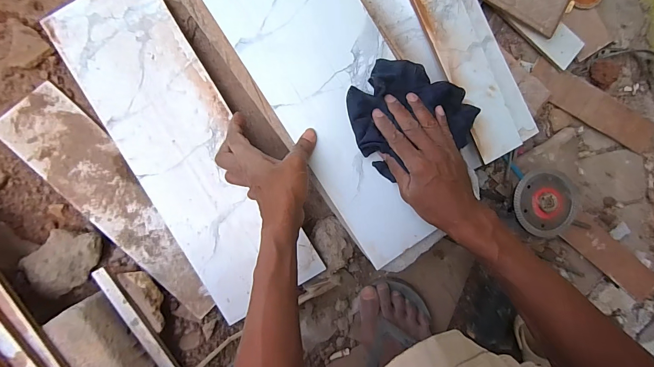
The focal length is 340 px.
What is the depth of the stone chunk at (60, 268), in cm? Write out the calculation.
Edges: (34, 290), (96, 232)
True size ≈ 11.7 cm
Size in pixels = √((96 − 34)² + (290 − 232)²) = 85 px
Depth = focal length × true size / size in pixels = 340 × 11.7 / 85 = 46.8 cm
